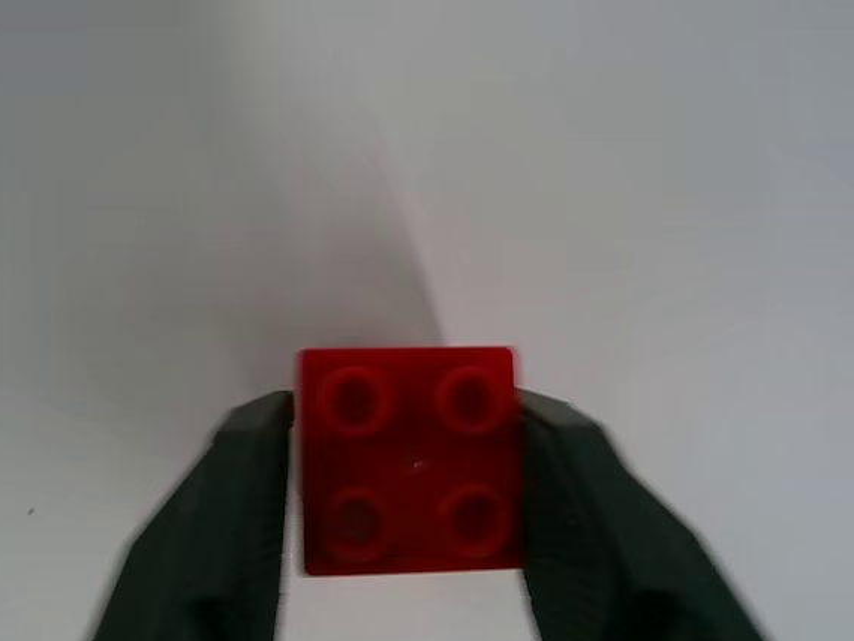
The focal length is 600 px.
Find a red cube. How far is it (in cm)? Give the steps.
Location: (409, 459)
Opposite edges: (406, 348), (412, 573)
Apparent size = √((412 - 406)² + (573 - 348)²) = 225 px
Physical size ≈ 3.1 cm
Depth = focal length × physical size / apparent size = 600 × 3.1 / 225 = 8.3 cm
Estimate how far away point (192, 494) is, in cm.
6.7
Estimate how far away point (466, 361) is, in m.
0.085
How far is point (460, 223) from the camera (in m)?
0.130
